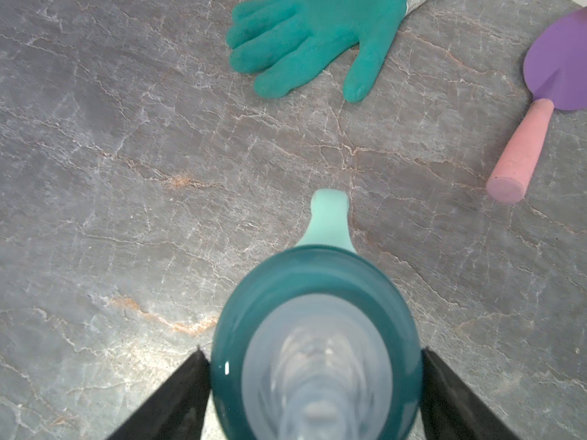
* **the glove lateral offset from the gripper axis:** 2.2 centimeters to the right
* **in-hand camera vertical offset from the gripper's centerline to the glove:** 12.9 centimeters up
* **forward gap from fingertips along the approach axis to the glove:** 24.2 centimeters
